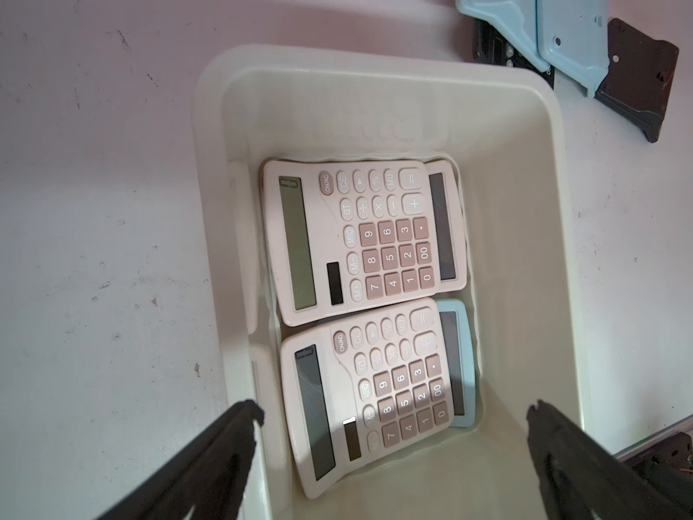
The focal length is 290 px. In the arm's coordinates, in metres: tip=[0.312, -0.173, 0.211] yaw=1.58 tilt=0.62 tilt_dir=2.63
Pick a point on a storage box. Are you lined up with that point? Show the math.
Storage box: at (534, 226)
Spot straight below the gripper: (328, 332)
Offset right in the image ≈ 0.133 m
Offset up in the image ≈ 0.076 m
Image right, in the arm's axes = (cos(yaw), sin(yaw)) = (cos(1.58), sin(1.58)) = (-0.009, 1.000)
Image up, in the arm's axes = (-sin(yaw), cos(yaw)) = (-1.000, -0.009)
Move = offset right × image right + offset up × image up = 0.133 × (-0.009, 1.000) + 0.076 × (-1.000, -0.009) = (-0.077, 0.132) m
Goal = tip + move = (0.312, -0.173) + (-0.077, 0.132) = (0.235, -0.041) m
Distance to move = √((-0.077)² + 0.132²) = 0.153 m
Lined up (within 0.02 m)? 0.153 ≥ 0.02, so no
